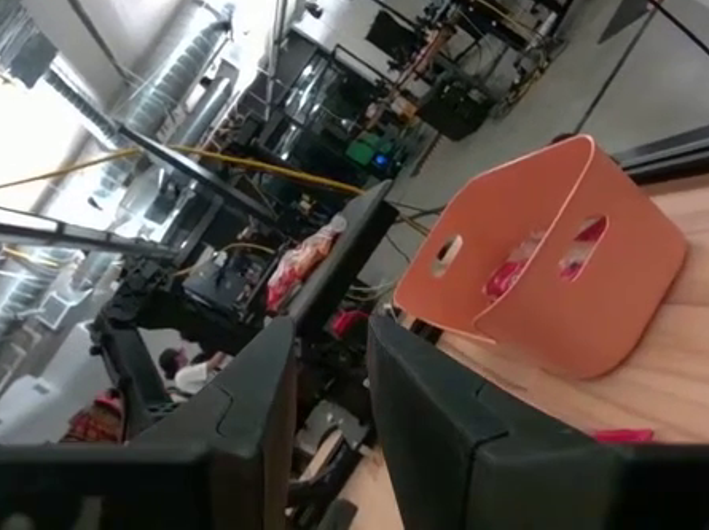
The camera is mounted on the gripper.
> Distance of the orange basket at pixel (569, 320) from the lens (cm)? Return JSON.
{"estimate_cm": 39.1}
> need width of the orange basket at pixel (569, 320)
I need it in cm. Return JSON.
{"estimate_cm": 16.5}
